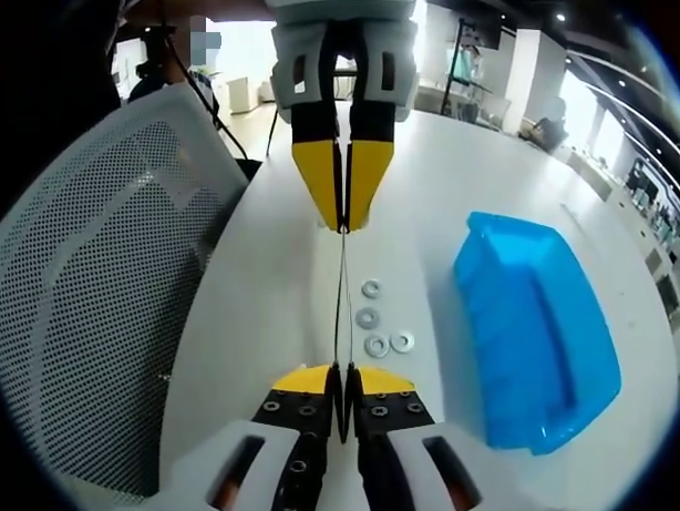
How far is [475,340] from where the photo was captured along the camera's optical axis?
0.136 meters

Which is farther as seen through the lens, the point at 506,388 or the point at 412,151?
the point at 412,151

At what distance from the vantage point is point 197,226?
0.200m

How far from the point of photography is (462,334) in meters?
0.144

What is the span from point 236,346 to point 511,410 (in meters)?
0.171

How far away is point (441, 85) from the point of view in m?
1.736

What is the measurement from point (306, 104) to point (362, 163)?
0.138ft

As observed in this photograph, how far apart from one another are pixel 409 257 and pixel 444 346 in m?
0.080

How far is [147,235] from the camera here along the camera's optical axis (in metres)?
0.146

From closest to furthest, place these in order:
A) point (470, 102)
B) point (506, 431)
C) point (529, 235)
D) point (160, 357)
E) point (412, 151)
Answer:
point (506, 431), point (160, 357), point (529, 235), point (412, 151), point (470, 102)

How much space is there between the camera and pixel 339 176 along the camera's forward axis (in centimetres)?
11.1

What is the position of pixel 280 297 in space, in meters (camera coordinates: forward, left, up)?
(0.160, 0.042, -0.029)

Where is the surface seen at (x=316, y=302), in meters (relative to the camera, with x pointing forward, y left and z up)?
(0.159, 0.016, -0.032)

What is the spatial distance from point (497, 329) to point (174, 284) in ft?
0.810

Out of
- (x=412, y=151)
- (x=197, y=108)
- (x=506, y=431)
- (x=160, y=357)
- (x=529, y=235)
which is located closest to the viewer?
(x=506, y=431)

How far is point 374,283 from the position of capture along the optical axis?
17.1 cm

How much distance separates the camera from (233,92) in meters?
2.810

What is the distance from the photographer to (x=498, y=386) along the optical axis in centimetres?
9.9

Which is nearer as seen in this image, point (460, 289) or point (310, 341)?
point (310, 341)

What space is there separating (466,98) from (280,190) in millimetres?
2354

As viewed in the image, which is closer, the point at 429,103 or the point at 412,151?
the point at 412,151

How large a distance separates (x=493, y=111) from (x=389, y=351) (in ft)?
11.932

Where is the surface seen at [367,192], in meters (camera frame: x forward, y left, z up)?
(0.110, -0.013, 0.031)
